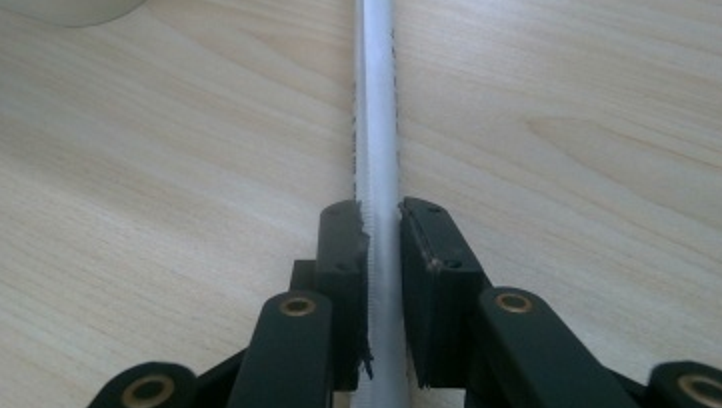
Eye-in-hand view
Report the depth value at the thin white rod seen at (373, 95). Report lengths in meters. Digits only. 0.11
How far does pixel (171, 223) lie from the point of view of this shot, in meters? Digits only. 0.12
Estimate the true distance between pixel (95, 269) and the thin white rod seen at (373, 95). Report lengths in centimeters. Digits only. 9
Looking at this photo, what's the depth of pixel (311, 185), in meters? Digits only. 0.13
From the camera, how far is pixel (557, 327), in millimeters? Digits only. 67
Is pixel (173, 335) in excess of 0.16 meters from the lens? No.
